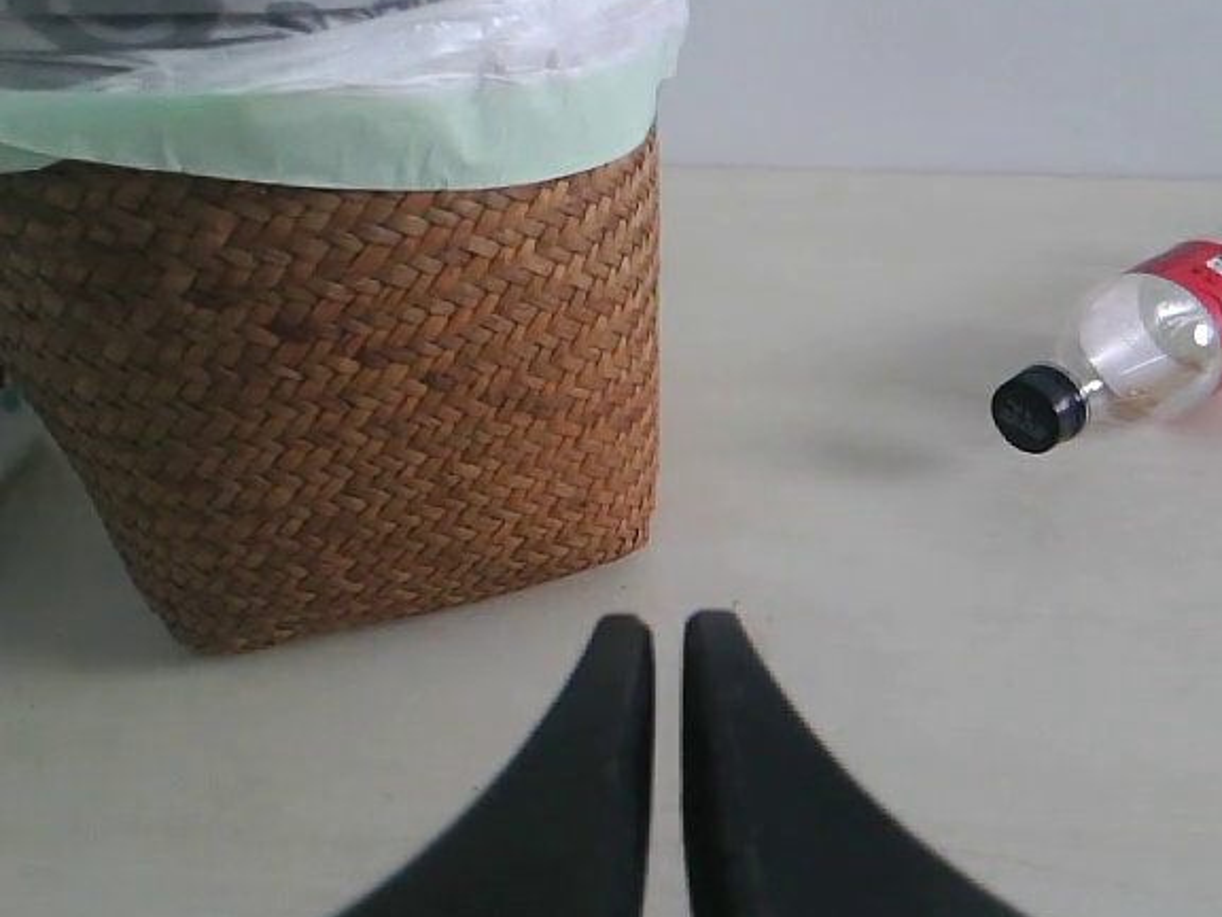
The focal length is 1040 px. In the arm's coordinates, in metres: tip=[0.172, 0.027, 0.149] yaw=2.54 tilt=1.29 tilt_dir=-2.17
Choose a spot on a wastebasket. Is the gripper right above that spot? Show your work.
Wastebasket: pixel (361, 387)
Spot straight below the gripper: below the picture
Offset right in the picture ≈ -0.082 m
Offset up in the picture ≈ 0.148 m
Picture right, in the arm's axes = (cos(yaw), sin(yaw)) = (cos(2.54), sin(2.54)) = (-0.824, 0.566)
Picture up, in the arm's axes = (-sin(yaw), cos(yaw)) = (-0.566, -0.824)
Move = offset right × picture right + offset up × picture up = -0.082 × (-0.824, 0.566) + 0.148 × (-0.566, -0.824) = (-0.016, -0.168) m
Target = tip + move = (0.172, 0.027) + (-0.016, -0.168) = (0.156, -0.141) m
Length of the move = √((-0.016)² + (-0.168)²) = 0.169 m
Lined up (within 0.02 m)? 0.169 ≥ 0.02, so no
